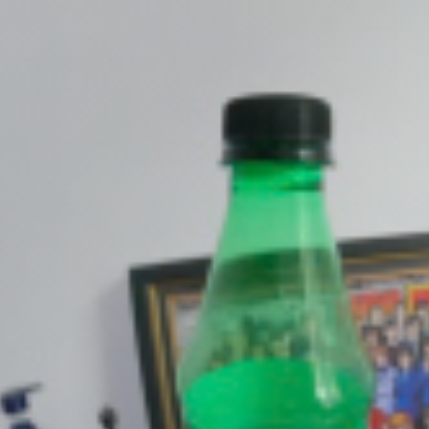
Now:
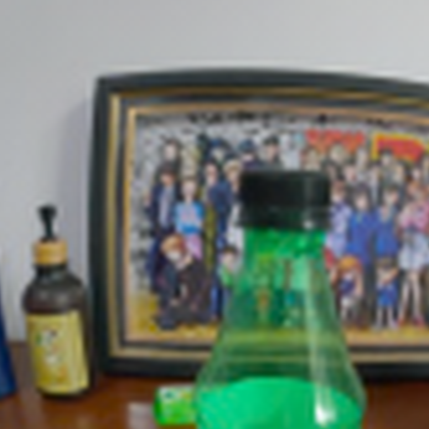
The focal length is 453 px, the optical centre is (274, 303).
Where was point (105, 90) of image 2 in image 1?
[140, 282]
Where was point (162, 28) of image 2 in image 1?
[182, 200]
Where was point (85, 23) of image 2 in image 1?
[100, 197]
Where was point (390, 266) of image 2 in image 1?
out of view
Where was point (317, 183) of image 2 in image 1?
moved
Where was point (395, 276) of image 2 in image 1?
out of view
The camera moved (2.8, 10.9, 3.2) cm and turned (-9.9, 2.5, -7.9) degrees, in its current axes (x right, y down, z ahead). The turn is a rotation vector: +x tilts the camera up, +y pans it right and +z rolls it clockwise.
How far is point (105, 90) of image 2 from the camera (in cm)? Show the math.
Match in image 1: (140, 282)
Lens distortion: too large to triangulate
Depth by eye: about 44.8 cm
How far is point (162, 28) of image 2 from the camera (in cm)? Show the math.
Match in image 1: (182, 200)
Lens distortion: too large to triangulate
Depth by eye: about 48.4 cm
